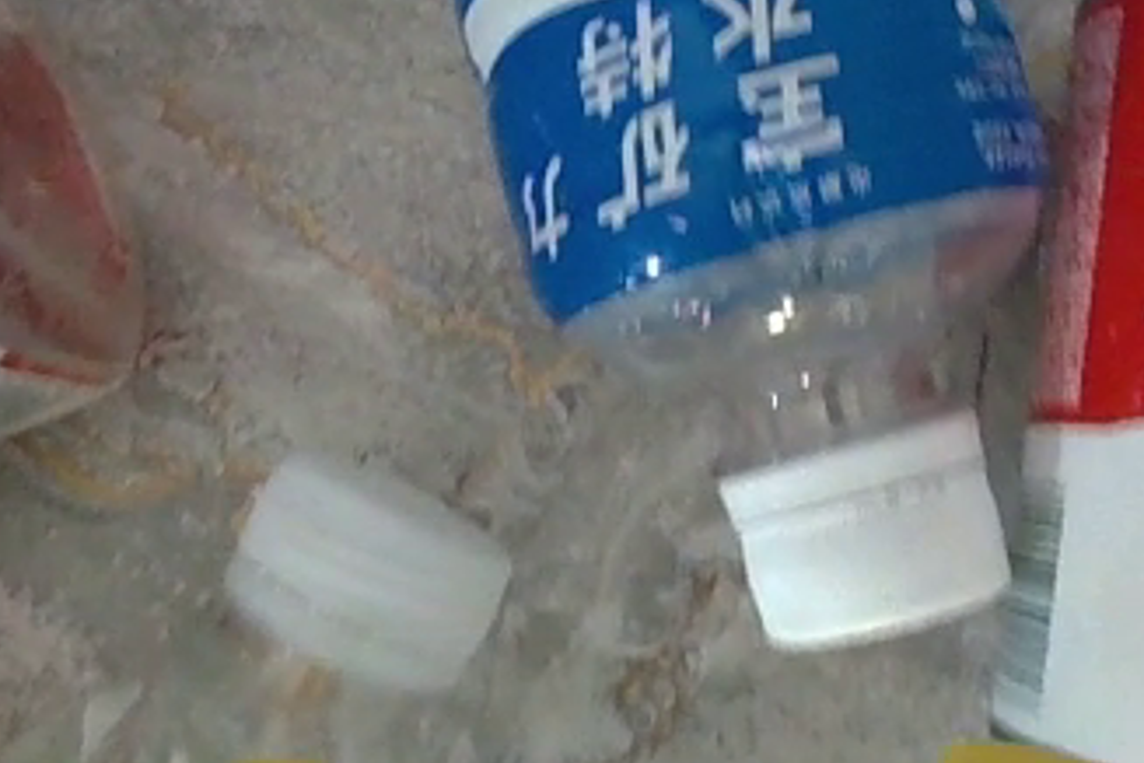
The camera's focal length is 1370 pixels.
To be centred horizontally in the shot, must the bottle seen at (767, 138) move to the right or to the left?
Left
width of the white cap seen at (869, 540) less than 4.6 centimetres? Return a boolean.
True
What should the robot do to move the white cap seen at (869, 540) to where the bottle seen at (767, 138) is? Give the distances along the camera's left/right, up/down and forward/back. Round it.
Left 1 centimetre, then up 4 centimetres, then back 1 centimetre
